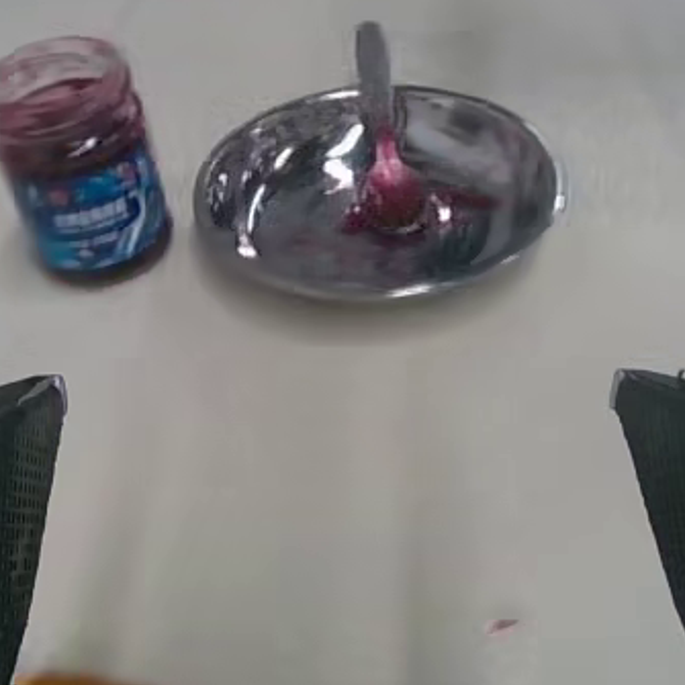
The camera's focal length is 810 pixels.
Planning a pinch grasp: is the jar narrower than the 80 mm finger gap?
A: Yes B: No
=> A
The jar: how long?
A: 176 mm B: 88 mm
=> B
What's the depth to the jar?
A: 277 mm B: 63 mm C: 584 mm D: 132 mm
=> A
